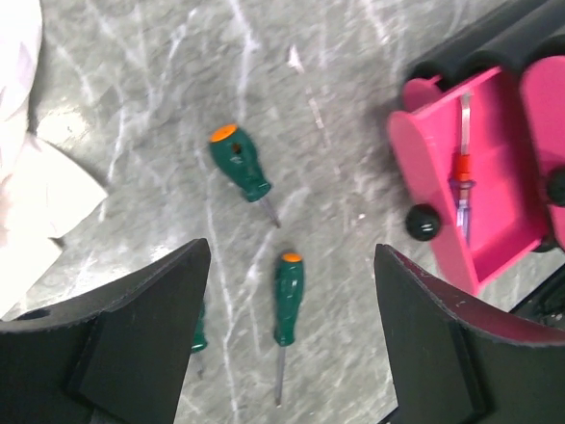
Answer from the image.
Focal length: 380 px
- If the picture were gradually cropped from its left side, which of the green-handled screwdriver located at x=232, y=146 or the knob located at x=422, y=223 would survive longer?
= the knob
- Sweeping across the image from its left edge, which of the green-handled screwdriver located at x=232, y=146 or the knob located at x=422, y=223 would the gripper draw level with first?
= the green-handled screwdriver
